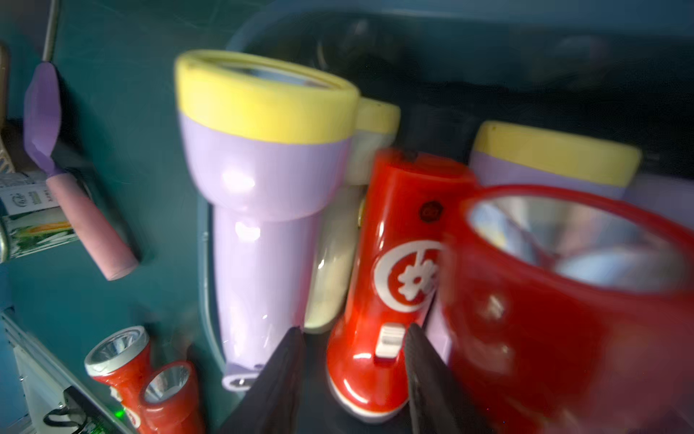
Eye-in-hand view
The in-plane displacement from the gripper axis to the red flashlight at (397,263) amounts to 1 cm to the right and 3 cm up.
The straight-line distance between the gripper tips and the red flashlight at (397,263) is 4 cm.
